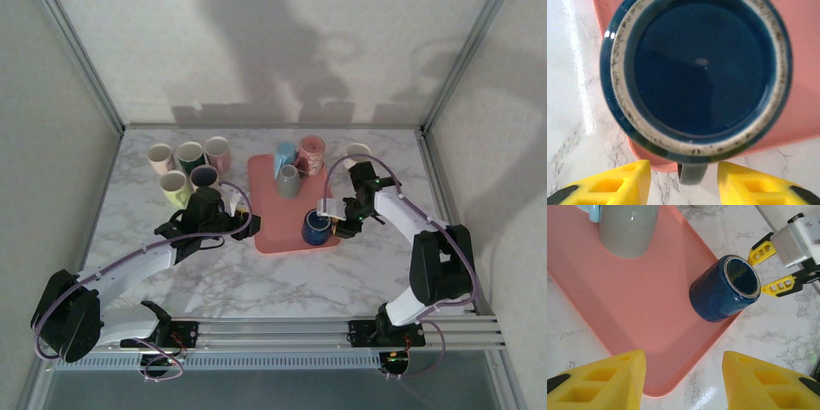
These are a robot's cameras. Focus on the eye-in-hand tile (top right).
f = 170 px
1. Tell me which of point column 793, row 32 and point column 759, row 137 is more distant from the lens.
Point column 793, row 32.
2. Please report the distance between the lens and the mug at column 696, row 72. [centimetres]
Roughly 6.8 cm.
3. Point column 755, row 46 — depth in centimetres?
Roughly 6.7 cm.
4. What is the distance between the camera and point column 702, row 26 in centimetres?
Roughly 6.5 cm.
